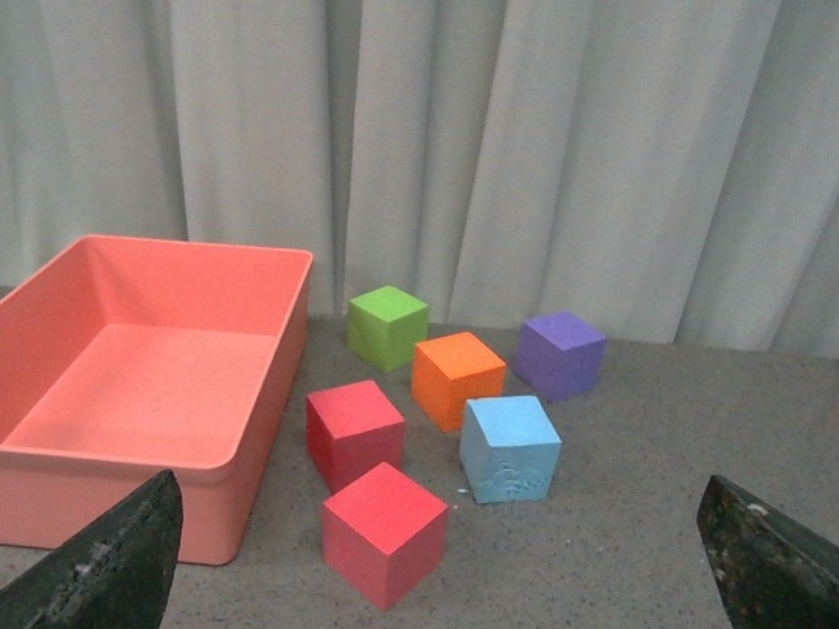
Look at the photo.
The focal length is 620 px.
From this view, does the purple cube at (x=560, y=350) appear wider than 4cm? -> Yes.
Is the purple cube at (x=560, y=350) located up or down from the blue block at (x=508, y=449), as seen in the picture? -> Up.
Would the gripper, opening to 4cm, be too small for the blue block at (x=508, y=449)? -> Yes.
